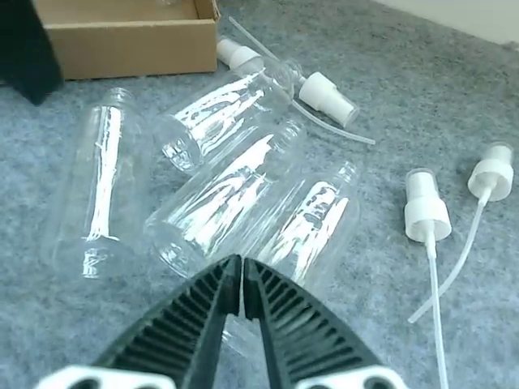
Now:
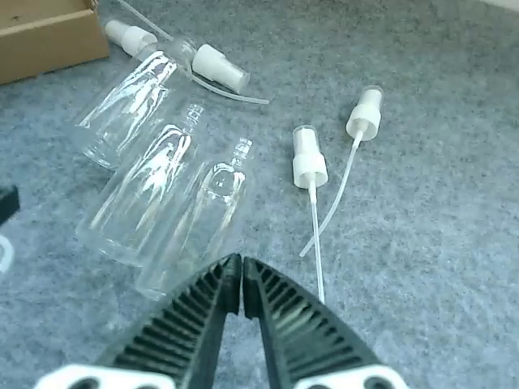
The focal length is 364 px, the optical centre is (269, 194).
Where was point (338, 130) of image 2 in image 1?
[456, 183]
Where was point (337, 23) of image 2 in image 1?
[453, 80]
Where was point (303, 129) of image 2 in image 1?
[420, 172]
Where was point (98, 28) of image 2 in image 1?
[214, 40]
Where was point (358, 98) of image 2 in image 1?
[479, 154]
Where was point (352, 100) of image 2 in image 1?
[471, 156]
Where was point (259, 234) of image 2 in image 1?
[357, 283]
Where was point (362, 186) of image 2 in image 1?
[488, 252]
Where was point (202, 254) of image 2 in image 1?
hidden
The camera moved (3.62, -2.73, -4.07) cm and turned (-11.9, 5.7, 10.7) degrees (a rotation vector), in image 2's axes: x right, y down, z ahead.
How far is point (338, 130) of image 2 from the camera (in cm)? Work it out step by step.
In image 1: (456, 183)
Lens distortion: small
Without the rotation = (456, 183) rotated by (11.9, -5.7, -10.7) degrees = (406, 77)
Parallax in x = 406 - 338 = 68 px
Pixels from centre = 406 - 269 = 137 px
Depth = (focal length × move right - pixels from centre × move ahead) / parallax = (364 × 3.62 - 137 × (-4.07)) / 68 = (1317.68 - (-557.59)) / 68 = 1875.27 / 68 = 27.6 cm
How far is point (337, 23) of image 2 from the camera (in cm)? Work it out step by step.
In image 1: (453, 80)
Lens distortion: small
Without the rotation = (453, 80) rotated by (11.9, -5.7, -10.7) degrees = (393, -35)
Parallax in y = -35 - 23 = -58 px
Pixels from centre = -35 - 194 = -229 px
Depth = (focal length × move down - pixels from centre × move ahead) / parallax = (364 × (-2.73) - (-229) × (-4.07)) / (-58) = (-993.72 - 932.03) / (-58) = -1925.75 / (-58) = 33.2 cm
